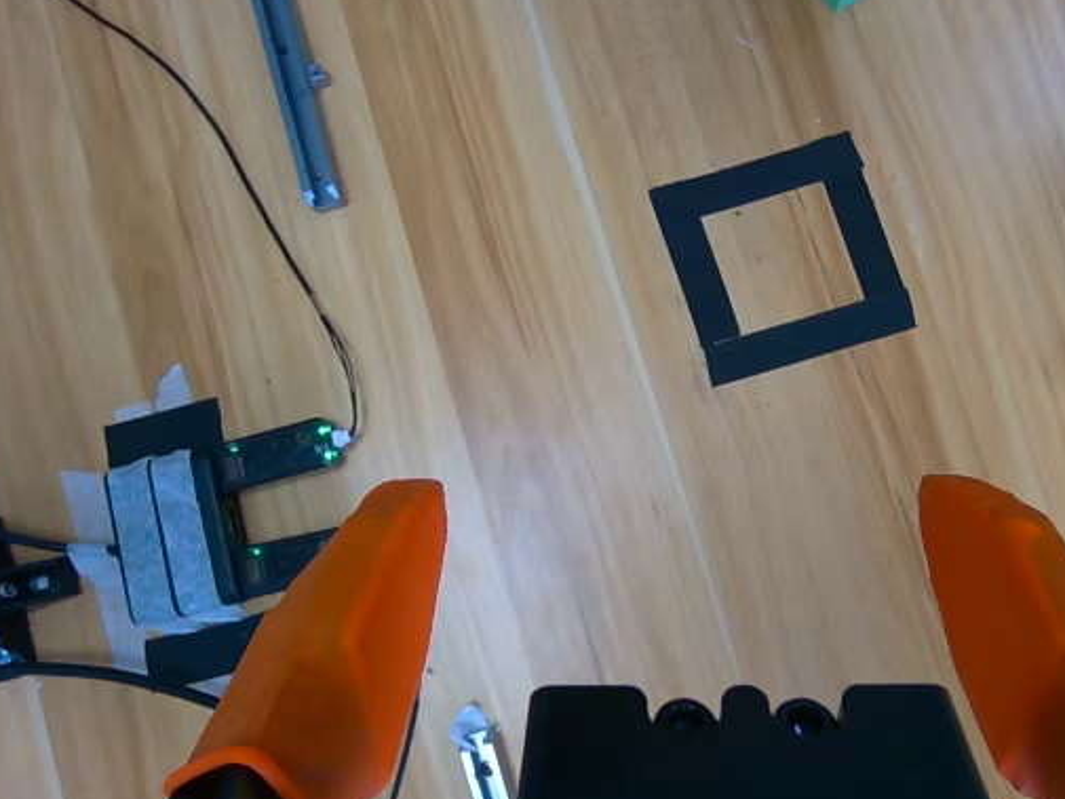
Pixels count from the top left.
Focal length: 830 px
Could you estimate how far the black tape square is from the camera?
around 15.8in

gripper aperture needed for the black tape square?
around 4.0in

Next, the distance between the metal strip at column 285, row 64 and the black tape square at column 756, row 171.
around 9.1in

